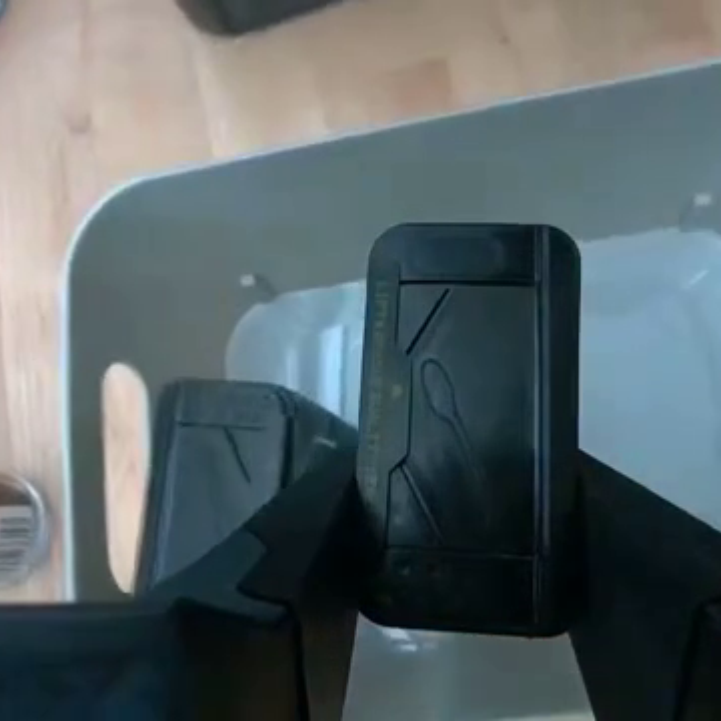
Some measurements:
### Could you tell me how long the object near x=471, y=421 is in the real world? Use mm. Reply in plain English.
In real life, the object near x=471, y=421 is about 54 mm long.

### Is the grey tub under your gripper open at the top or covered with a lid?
The tub is open at the top, with no lid on it.

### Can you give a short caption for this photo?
A black gripper reaches over a grey plastic tub on a light wooden surface.

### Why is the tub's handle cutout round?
It isn't round; it's a long, narrow slot.

